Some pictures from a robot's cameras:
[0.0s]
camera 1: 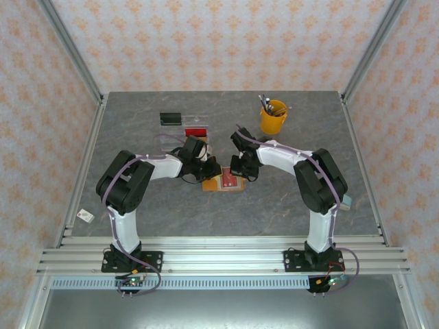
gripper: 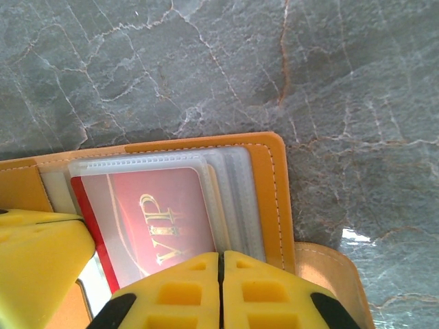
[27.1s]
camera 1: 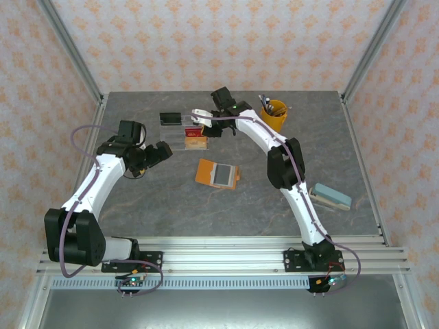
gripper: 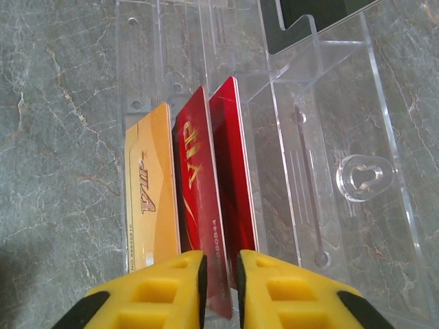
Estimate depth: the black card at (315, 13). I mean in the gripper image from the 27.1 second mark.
4.2 in
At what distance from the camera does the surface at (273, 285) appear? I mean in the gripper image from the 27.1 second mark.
2.7 in
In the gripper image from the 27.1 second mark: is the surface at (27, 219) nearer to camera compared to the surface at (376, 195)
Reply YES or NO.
YES
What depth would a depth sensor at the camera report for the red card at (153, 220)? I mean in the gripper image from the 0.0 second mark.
3.8 in
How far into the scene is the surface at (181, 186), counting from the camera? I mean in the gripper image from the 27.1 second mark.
4.6 in
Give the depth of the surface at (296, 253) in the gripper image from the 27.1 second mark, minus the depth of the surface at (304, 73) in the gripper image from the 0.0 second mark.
4.0 in
